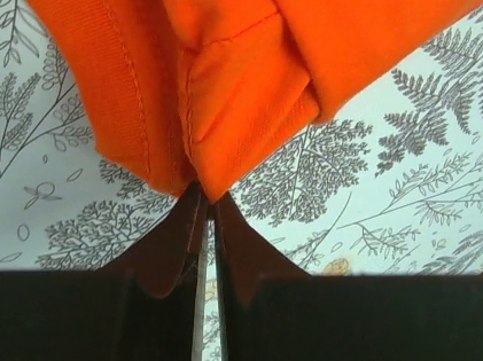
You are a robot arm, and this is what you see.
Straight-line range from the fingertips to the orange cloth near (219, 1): 6 cm.
